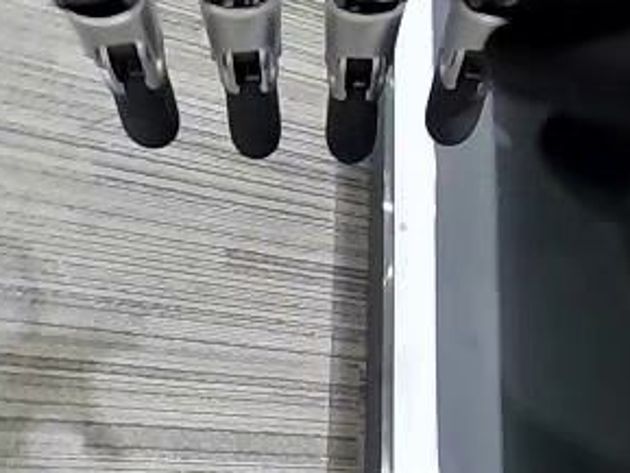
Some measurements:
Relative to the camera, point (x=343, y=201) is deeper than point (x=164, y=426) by 13.6 cm.
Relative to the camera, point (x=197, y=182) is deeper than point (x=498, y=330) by 10.0 cm.
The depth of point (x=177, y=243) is 67.2 cm.
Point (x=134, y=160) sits 68.0 cm from the camera.
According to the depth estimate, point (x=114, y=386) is 61.2 cm from the camera.
